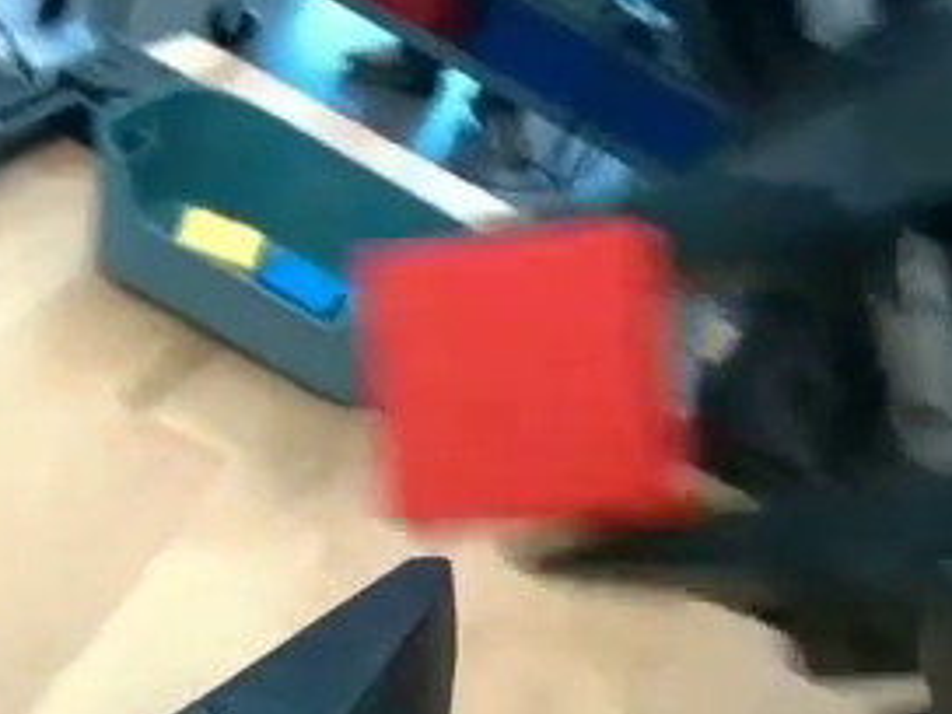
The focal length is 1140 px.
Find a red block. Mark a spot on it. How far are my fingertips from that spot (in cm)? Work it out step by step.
Where the fingertips would meet: at (688, 630), depth ≈ 11.0 cm
Red block: at (516, 320), depth ≈ 11.6 cm
Forward = object depth - fingertip depth = 11.6 - 11.0 = 0.6 cm
Right of the fingertips ≈ -1.7 cm
Down from the fingertips ≈ -3.1 cm
Distance = √(forward² + right² + down²) = √(0.6² + (-1.7)² + (-3.1)²) = 3.6 cm
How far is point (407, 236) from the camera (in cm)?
52.9
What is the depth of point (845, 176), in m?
0.153
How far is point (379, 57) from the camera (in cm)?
277.7
